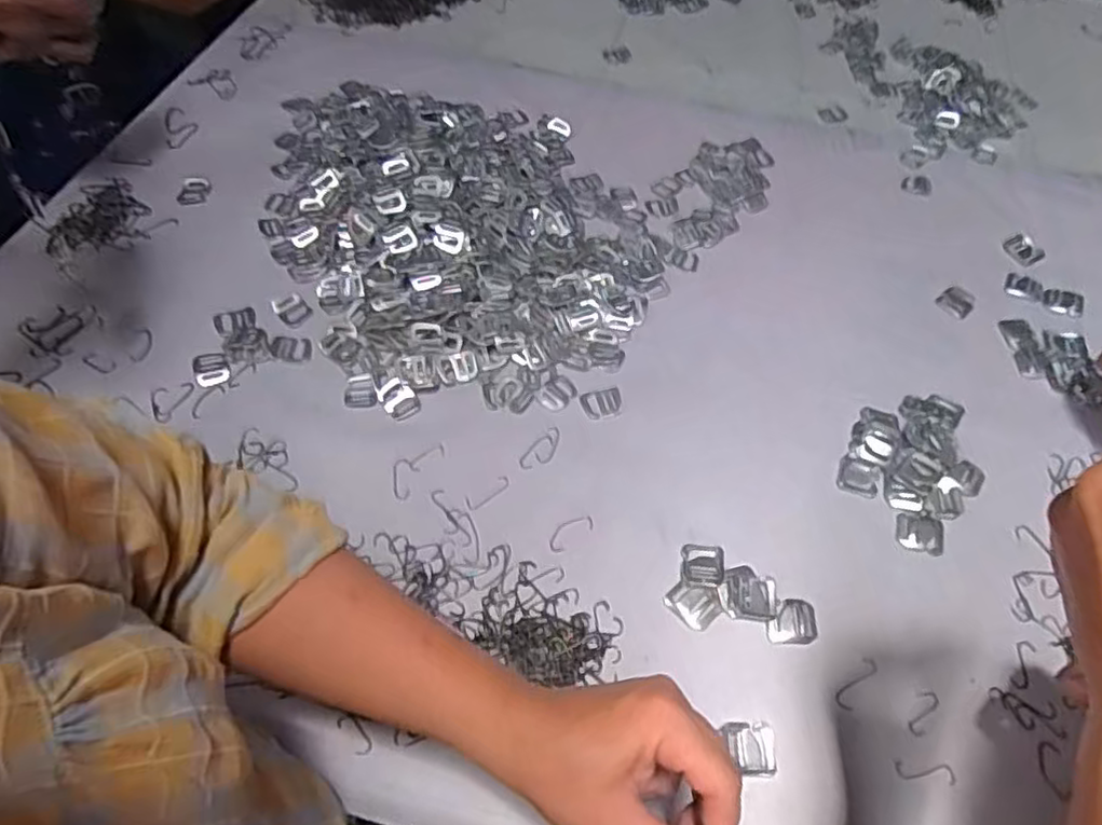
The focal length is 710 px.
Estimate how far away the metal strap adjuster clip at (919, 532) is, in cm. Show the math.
Endpoints: (895, 534), (944, 534)
Physical size: about 3.7 cm
Size in the image = 944 - 895 = 49 px
Depth = focal length * physical size / size in the image = 710 * 3.7 / 49 = 53.6 cm
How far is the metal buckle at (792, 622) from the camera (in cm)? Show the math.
Endpoints: (765, 629), (818, 629)
Physical size: about 3.7 cm
Size in the image = 818 - 765 = 53 px
Depth = focal length * physical size / size in the image = 710 * 3.7 / 53 = 49.6 cm
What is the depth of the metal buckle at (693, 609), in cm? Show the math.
Endpoints: (674, 585), (712, 622)
Physical size: about 3.8 cm
Size in the image = sqrt((712 - 674)^2 + (622 - 585)^2) = 53 px
Depth = focal length * physical size / size in the image = 710 * 3.8 / 53 = 50.9 cm
